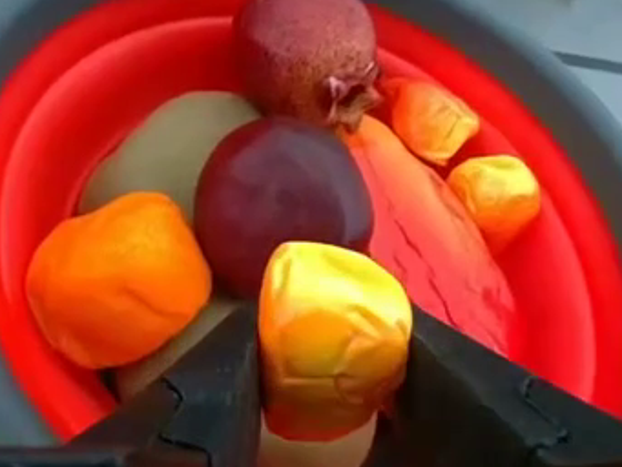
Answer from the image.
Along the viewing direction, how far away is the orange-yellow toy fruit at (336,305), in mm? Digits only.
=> 89
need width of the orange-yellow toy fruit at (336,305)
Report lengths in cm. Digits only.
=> 2.2
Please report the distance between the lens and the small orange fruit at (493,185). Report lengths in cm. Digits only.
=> 19.5
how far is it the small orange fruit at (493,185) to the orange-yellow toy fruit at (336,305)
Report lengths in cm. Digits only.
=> 12.7
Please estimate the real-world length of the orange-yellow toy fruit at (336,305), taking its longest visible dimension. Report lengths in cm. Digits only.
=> 3.1
